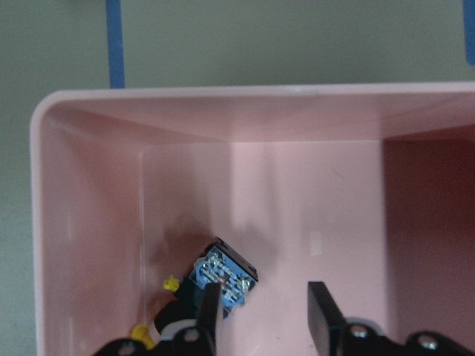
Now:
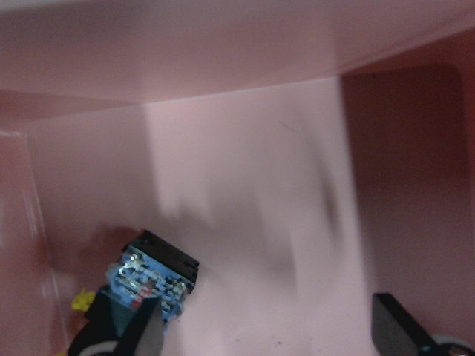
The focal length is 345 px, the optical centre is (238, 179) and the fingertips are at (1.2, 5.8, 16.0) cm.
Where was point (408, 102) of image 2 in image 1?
[434, 166]
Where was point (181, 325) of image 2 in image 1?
[236, 319]
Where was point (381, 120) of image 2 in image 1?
[411, 178]
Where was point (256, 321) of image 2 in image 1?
[294, 324]
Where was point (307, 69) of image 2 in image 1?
[359, 133]
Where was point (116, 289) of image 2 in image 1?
[199, 277]
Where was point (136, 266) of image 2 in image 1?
[216, 262]
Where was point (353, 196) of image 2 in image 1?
[384, 236]
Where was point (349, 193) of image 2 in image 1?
[380, 232]
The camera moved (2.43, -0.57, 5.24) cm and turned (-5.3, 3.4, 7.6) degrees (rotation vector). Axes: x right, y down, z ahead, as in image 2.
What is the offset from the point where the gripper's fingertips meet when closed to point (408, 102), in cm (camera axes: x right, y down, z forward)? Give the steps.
Same point in image 1: (434, 166)
Lens distortion: small, but there's too little parallax to triangulate reliably
Depth ~ 17.1 cm
Right of the camera = (x - centre x) * depth / focal length = (408 - 238) * 17.1 / 345 = 8.4 cm
Down from the camera = (y - centre y) * depth / focal length = (102 - 179) * 17.1 / 345 = -3.8 cm
Offset = (right, down, depth) - fingertips = (8.4, -3.8, 17.1) - (1.2, 5.8, 16.0) = (7.2, -9.6, 1.1) cm
Between the fingers? no
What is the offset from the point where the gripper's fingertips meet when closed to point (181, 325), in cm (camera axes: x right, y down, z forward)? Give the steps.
Same point in image 1: (236, 319)
Lens distortion: small
Without the rotation = (236, 319) rotated by (5.3, -3.4, -7.6) degrees = (232, 284)
Disparity in x = 232 - 181 = 51 px
Pixels from centre = 232 - 238 = -6 px
Depth = (focal length * move right - pixels from centre * move ahead) / disparity = (345 * 2.43 - (-6) * 5.24) / 51 = (838.35 - (-31.44)) / 51 = 869.79 / 51 = 17.1 cm
Right of the camera = (x - centre x) * depth / focal length = (181 - 238) * 17.1 / 345 = -2.8 cm
Down from the camera = (y - centre y) * depth / focal length = (325 - 179) * 17.1 / 345 = 7.2 cm
Offset = (right, down, depth) - fingertips = (-2.8, 7.2, 17.1) - (1.2, 5.8, 16.0) = (-4.0, 1.4, 1.1) cm
Between the fingers? maybe
